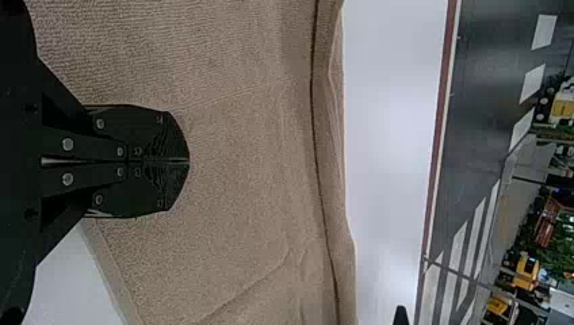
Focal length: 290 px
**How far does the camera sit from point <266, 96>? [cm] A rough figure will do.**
27 cm

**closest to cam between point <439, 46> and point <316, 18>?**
point <316, 18>

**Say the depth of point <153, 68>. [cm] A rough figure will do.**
21 cm

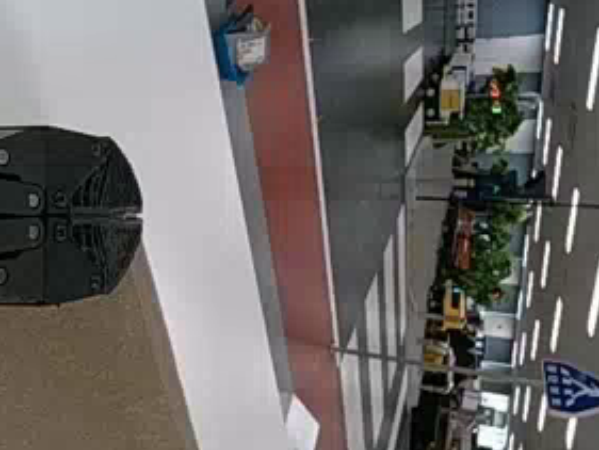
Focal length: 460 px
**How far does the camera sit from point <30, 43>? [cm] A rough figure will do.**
28 cm

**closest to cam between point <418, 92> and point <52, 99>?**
point <52, 99>

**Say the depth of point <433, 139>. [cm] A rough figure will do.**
858 cm

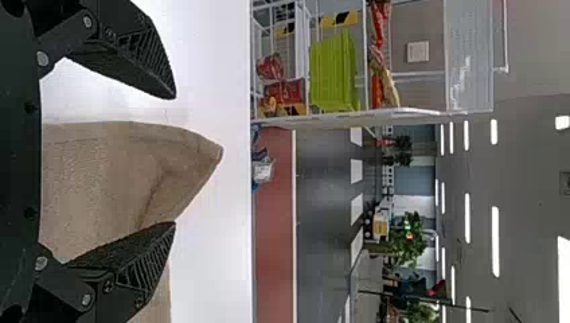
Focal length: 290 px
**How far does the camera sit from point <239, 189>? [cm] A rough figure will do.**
49 cm

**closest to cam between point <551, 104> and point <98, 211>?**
point <98, 211>

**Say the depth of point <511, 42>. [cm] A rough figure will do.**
163 cm

